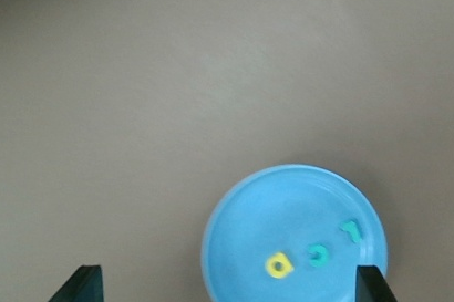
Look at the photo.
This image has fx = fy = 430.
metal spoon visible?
No.
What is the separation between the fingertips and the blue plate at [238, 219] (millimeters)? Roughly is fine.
The gap from the gripper tips to the blue plate at [238, 219] is around 320 millimeters.
